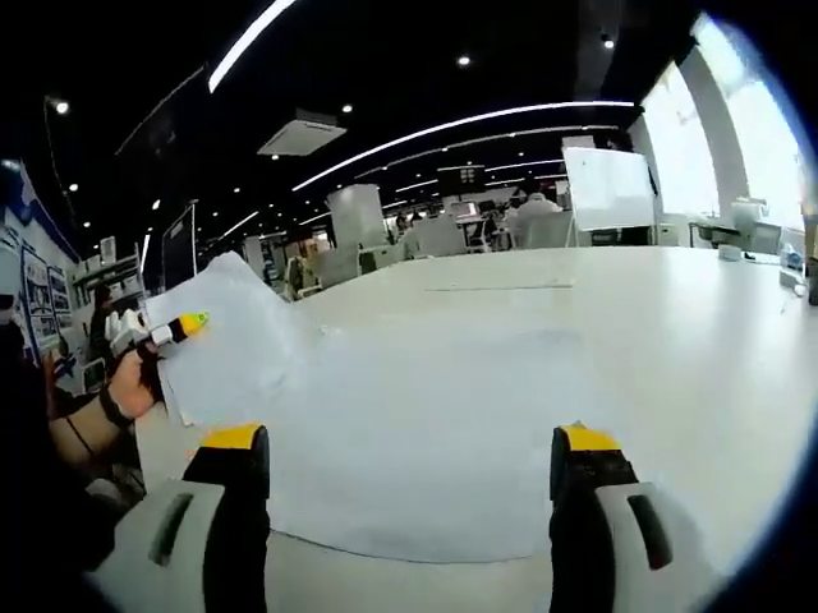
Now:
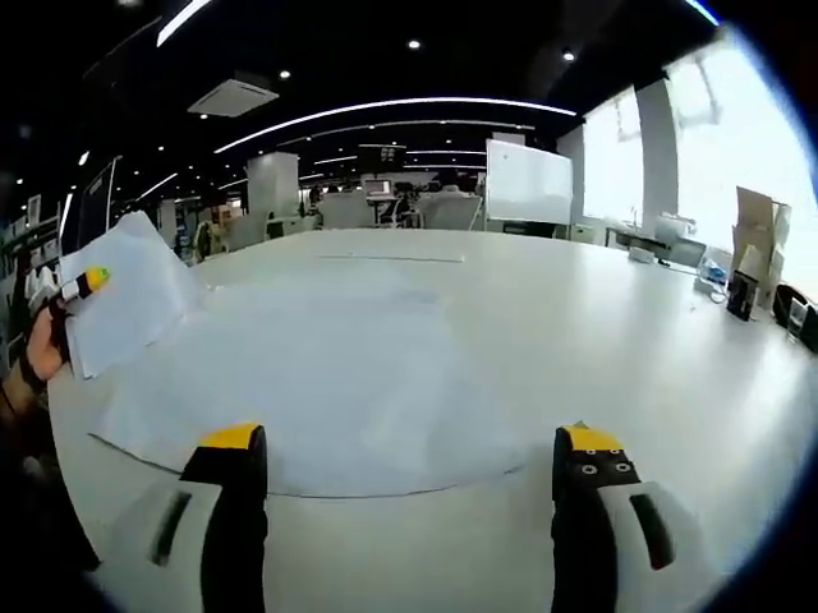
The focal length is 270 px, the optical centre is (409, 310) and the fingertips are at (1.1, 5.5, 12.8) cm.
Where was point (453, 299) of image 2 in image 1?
[562, 326]
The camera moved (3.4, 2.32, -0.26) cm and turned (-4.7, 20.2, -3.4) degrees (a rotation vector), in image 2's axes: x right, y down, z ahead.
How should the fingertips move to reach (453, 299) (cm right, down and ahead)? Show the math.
Same point in image 1: (562, 326)
Lens distortion: too large to triangulate
Depth ~ 30.7 cm
Right of the camera = (x - centre x) * depth / focal length = (453 - 409) * 30.7 / 270 = 5.0 cm
Down from the camera = (y - centre y) * depth / focal length = (299 - 310) * 30.7 / 270 = -1.3 cm
From the fingertips = (right, down, depth) - fingertips = (5.0, -1.3, 30.7) - (1.1, 5.5, 12.8) = (3.9, -6.8, 17.9) cm
Would closing now pinch that exact spot? no
